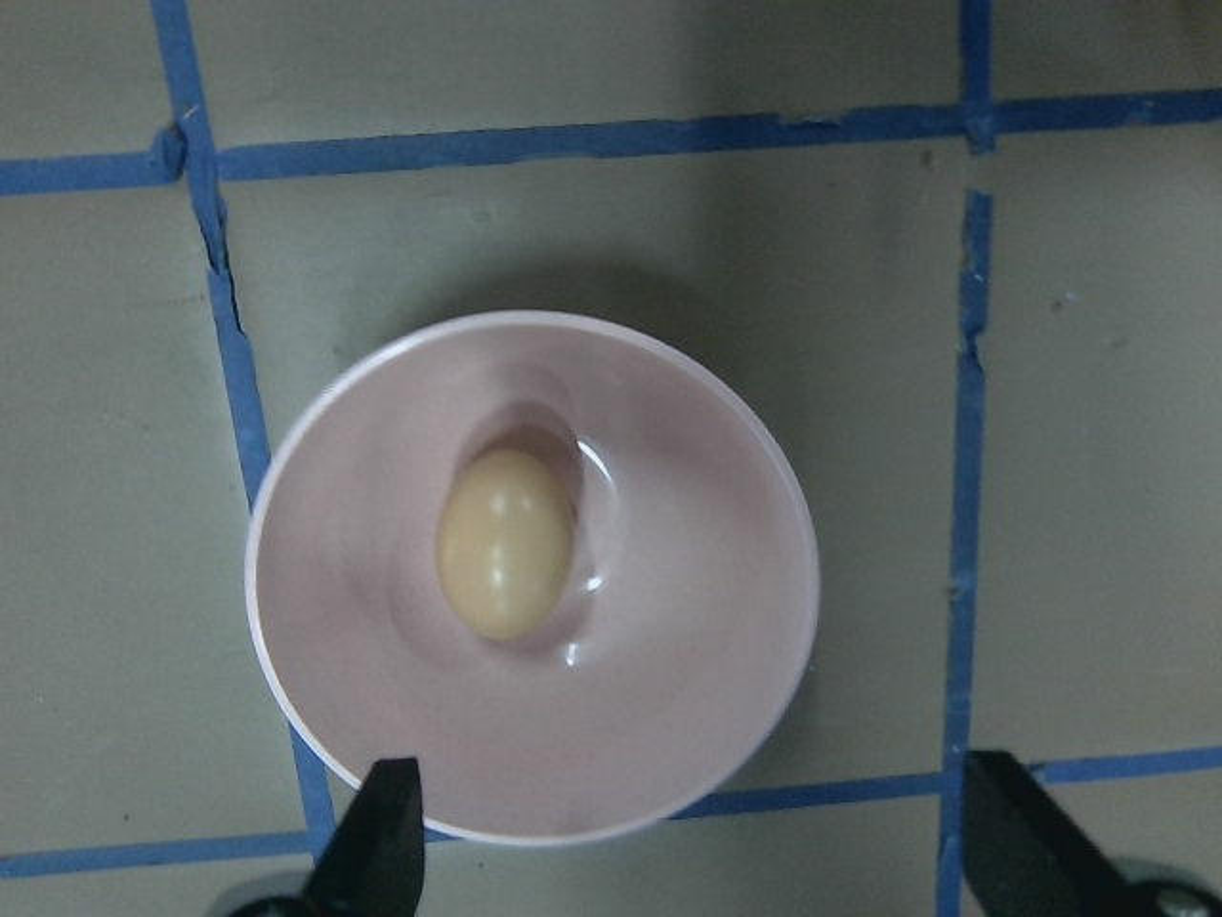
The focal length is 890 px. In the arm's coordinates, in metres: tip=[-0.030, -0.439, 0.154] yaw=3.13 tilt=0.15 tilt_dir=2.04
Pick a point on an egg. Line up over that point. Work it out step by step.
Egg: at (506, 516)
Spot straight below the gripper: (626, 535)
Error right in the image ~ -0.037 m
Error up in the image ~ 0.017 m
Image right, in the arm's axes = (cos(yaw), sin(yaw)) = (cos(3.13), sin(3.13)) = (-1.000, 0.012)
Image up, in the arm's axes = (-sin(yaw), cos(yaw)) = (-0.012, -1.000)
Move = error right * image right + error up * image up = -0.037 * (-1.000, 0.012) + 0.017 * (-0.012, -1.000) = (0.037, -0.017) m
Goal = tip + move = (-0.030, -0.439) + (0.037, -0.017) = (0.007, -0.456) m
Distance to move = sqrt(0.037**2 + (-0.017)**2) = 0.041 m
Already lined up (within 0.02 m)? 0.041 >= 0.02, so no
